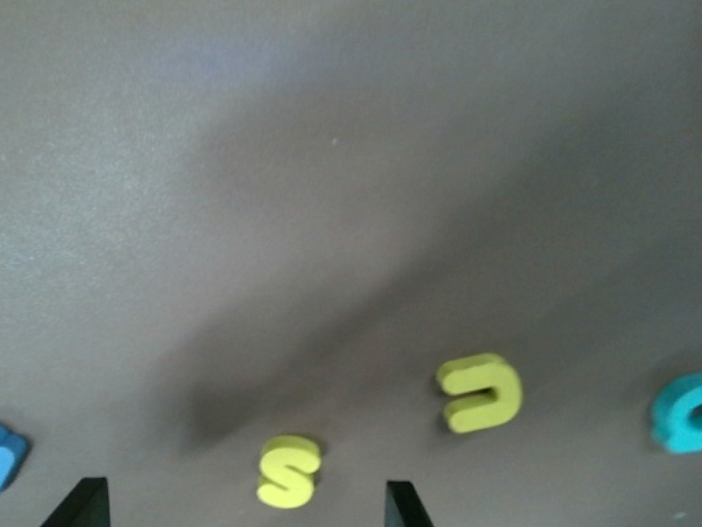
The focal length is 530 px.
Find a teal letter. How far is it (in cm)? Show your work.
Location: (689, 414)
Edges: (685, 375), (685, 452)
Size in the image = 452 - 375 = 77 px
Real size ≈ 2.6 cm
Depth = focal length × real size / size in the image = 530 × 2.6 / 77 = 17.9 cm
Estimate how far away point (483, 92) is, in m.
0.15
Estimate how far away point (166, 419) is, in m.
0.19
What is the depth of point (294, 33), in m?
0.15
